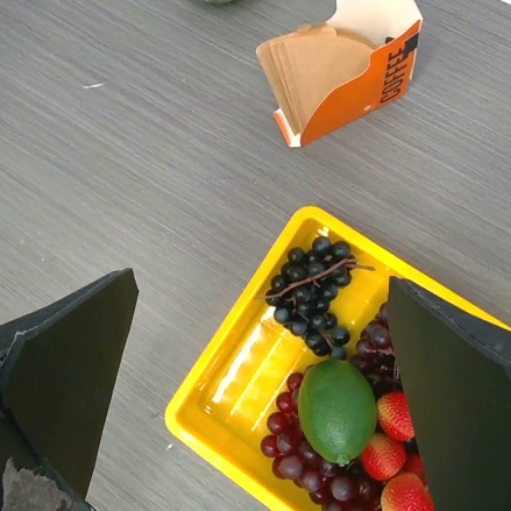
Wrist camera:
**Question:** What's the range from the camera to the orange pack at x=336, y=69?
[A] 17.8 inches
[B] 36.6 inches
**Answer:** A

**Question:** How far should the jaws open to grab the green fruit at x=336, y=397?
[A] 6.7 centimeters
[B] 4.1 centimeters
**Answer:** A

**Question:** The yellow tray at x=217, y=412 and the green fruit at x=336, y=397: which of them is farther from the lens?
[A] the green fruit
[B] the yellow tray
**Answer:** B

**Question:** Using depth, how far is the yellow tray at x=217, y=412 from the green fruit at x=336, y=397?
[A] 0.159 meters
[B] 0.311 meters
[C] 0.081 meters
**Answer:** A

